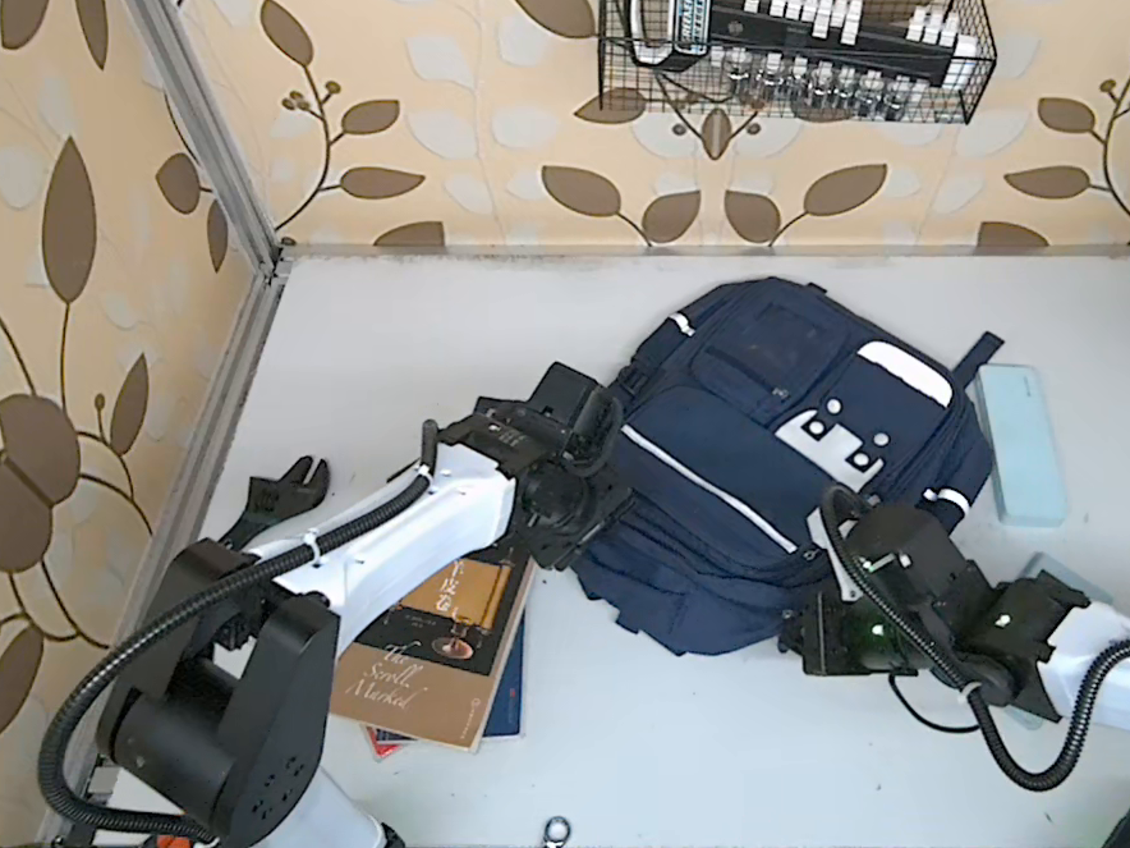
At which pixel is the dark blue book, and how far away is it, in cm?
(508, 700), 85.1 cm
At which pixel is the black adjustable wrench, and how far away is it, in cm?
(301, 489), 99.9 cm
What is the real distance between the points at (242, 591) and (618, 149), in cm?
79.3
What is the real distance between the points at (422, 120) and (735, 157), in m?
0.379
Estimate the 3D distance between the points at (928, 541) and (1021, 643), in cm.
9.3
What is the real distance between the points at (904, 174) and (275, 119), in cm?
76.8
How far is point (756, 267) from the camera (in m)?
1.220
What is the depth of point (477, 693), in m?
0.840
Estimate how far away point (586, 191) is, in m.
1.196
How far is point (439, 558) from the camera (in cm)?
57.4
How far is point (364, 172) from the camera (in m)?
1.165
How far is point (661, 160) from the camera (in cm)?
115.0
